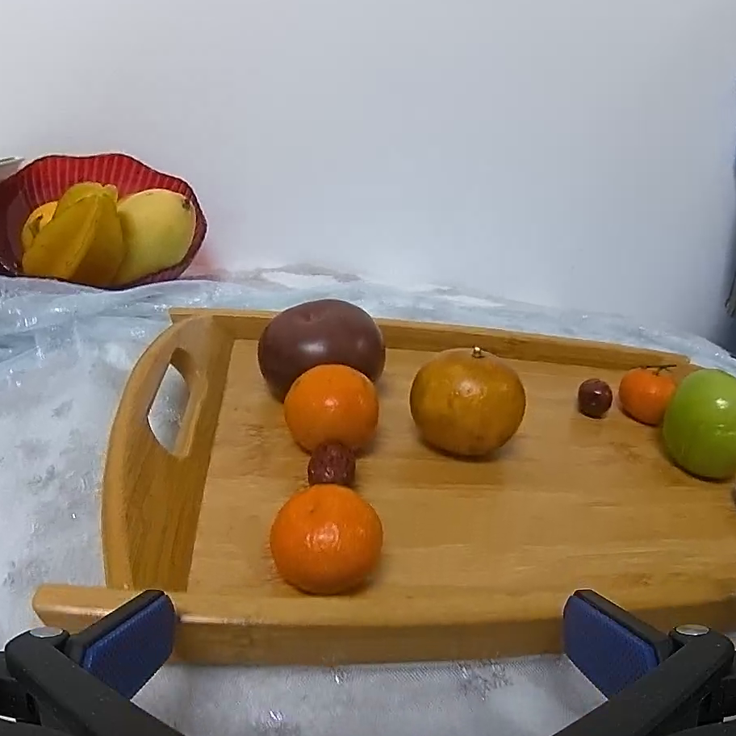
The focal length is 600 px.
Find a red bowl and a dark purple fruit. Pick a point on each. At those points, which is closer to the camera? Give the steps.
Red bowl: at (42, 181), depth ≈ 51.0 cm
Dark purple fruit: at (311, 334), depth ≈ 29.4 cm
Compare the depths: 29.4 < 51.0
Closer to the camera: dark purple fruit
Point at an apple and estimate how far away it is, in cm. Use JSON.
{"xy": [714, 418], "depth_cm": 28.1}
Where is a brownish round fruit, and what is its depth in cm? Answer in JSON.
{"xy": [333, 462], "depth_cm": 23.9}
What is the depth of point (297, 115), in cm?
60.2
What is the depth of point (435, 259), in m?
0.709
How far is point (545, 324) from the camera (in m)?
0.551
